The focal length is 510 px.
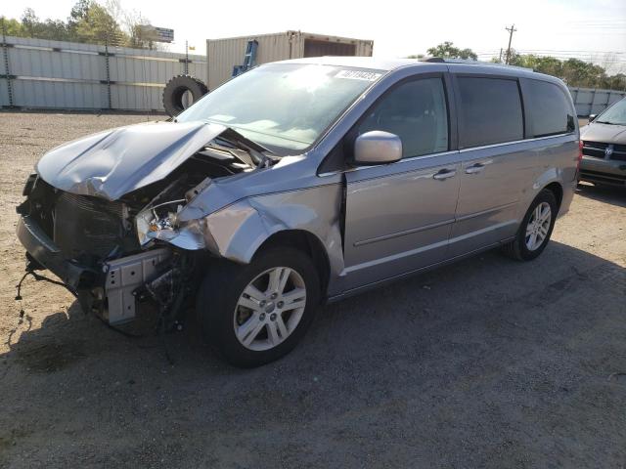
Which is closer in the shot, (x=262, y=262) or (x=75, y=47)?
(x=262, y=262)

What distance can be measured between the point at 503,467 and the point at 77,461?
207cm

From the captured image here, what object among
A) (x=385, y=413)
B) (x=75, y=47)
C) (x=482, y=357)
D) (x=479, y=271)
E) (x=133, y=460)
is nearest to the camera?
(x=133, y=460)

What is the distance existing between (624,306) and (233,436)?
12.4 feet

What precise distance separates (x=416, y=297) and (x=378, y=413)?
1732mm

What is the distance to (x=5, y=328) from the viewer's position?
3447 millimetres

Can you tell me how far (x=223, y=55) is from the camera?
59.7ft

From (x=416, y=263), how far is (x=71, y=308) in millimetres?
2633

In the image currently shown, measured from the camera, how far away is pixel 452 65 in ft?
13.6

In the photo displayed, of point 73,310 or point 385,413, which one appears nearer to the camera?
point 385,413

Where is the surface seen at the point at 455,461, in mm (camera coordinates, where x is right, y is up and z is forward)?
(718, -1147, 2580)

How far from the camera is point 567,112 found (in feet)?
18.2

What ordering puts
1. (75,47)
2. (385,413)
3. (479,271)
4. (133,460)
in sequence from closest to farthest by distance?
1. (133,460)
2. (385,413)
3. (479,271)
4. (75,47)

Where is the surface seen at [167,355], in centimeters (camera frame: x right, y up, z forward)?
(-86, -72, 304)

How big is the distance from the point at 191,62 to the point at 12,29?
115 feet

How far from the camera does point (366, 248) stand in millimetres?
3580

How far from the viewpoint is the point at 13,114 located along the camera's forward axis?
52.9 feet

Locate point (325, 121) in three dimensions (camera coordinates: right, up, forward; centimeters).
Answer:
(8, 76, 342)

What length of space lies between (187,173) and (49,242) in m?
0.95

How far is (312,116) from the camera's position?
11.6 ft

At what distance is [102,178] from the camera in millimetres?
2879

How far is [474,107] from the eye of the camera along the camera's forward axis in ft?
14.0

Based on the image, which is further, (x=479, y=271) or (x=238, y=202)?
(x=479, y=271)
